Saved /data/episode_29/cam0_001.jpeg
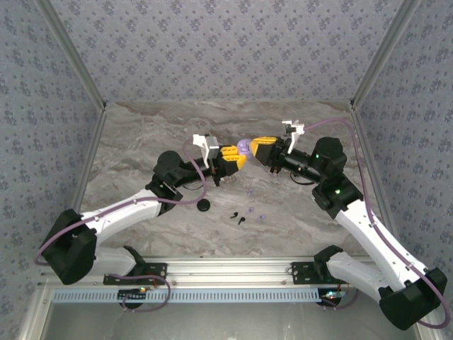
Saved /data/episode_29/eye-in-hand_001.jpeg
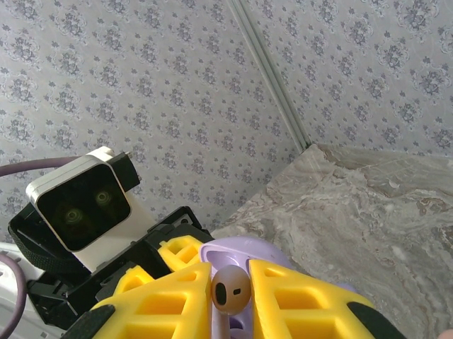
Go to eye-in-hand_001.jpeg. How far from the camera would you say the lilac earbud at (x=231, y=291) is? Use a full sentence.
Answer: The camera sees the lilac earbud at (x=231, y=291) at a depth of 79 millimeters.
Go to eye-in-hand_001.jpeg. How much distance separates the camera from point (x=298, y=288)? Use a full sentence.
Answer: The camera sees point (x=298, y=288) at a depth of 71 millimeters.
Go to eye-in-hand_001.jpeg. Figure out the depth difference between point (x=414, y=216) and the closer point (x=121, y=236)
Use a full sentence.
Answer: The front-to-back separation from point (x=121, y=236) back to point (x=414, y=216) is 321 millimeters.
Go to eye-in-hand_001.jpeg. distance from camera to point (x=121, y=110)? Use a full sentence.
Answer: The image puts point (x=121, y=110) at a depth of 698 millimeters.
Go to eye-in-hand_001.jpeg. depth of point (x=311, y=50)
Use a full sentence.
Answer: The camera is separated from point (x=311, y=50) by 706 millimeters.
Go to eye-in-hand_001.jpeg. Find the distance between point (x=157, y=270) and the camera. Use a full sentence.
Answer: Relative to the camera, point (x=157, y=270) sits at a depth of 178 millimeters.
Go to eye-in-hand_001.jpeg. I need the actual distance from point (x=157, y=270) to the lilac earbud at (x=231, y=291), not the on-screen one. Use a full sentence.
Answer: The Euclidean distance from point (x=157, y=270) to the lilac earbud at (x=231, y=291) measures 113 millimeters.
